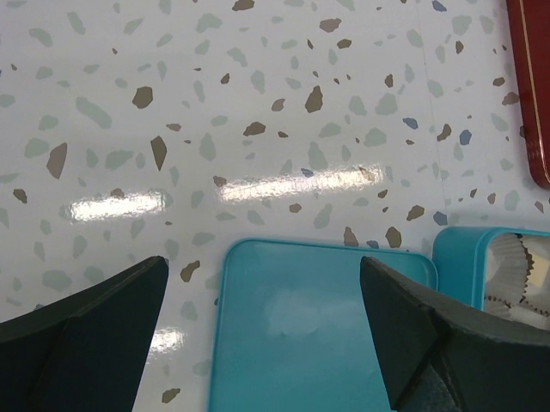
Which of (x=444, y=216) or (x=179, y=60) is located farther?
(x=444, y=216)

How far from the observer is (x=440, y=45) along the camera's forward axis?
12.27 inches

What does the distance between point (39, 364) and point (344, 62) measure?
29.7cm

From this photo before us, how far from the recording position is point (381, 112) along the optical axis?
29.8 cm

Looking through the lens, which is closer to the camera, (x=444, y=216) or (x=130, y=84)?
(x=130, y=84)

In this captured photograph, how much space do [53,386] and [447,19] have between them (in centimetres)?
38.7

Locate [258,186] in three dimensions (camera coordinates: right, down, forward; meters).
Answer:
(-0.018, -0.018, 0.276)

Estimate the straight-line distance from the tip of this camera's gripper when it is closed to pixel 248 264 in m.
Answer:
0.126

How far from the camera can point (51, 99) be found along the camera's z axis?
251mm

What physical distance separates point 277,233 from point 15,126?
0.212m

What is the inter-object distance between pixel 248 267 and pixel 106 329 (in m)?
0.178

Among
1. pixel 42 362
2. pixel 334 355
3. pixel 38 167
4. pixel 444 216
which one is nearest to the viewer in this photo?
pixel 42 362

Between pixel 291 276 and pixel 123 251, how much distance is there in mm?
134

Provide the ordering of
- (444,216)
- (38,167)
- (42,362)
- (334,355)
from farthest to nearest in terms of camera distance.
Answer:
(444,216), (334,355), (38,167), (42,362)

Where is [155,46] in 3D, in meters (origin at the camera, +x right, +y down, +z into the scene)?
(-0.100, -0.130, 0.266)

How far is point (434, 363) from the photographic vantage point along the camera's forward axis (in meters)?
0.079

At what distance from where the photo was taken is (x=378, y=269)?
4.87 inches

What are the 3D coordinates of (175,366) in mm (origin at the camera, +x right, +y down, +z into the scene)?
(-81, 122, 258)

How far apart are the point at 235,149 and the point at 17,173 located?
0.530ft

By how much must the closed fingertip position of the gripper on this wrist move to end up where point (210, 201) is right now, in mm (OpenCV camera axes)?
(-48, -30, 120)

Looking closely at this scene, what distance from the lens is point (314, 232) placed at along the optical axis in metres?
0.282

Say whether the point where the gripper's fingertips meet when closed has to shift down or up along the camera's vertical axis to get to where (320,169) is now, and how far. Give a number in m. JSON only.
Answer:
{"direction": "up", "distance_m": 0.058}

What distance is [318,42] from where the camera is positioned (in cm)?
29.0

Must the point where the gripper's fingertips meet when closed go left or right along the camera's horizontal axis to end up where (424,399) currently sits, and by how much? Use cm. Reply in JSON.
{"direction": "right", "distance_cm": 4.5}

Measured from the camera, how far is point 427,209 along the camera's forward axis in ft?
0.990

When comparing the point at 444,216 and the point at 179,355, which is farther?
the point at 444,216

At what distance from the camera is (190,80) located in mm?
270
